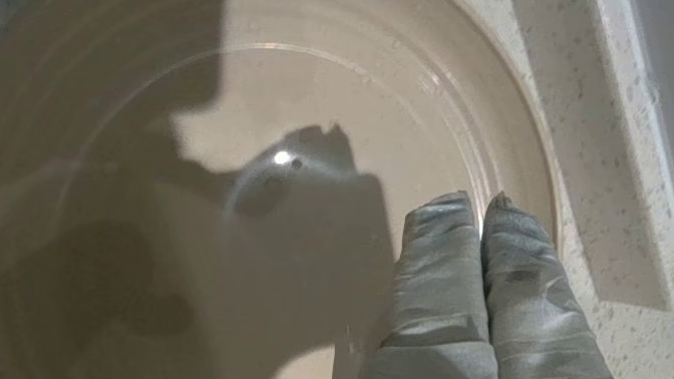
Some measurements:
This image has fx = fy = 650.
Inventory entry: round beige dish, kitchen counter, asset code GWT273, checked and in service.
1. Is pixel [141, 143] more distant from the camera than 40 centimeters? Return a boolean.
false
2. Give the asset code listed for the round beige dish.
The asset code listed for the round beige dish is GWT273.
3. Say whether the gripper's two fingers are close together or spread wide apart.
Close together.
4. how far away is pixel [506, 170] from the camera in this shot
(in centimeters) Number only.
24.0
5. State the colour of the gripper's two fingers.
The gripper's two fingers are grey.
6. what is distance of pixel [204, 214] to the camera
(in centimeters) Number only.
20.8
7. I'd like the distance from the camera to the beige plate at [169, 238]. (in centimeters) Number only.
20.3
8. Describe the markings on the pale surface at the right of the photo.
It is speckled with small brownish or greyish flecks.
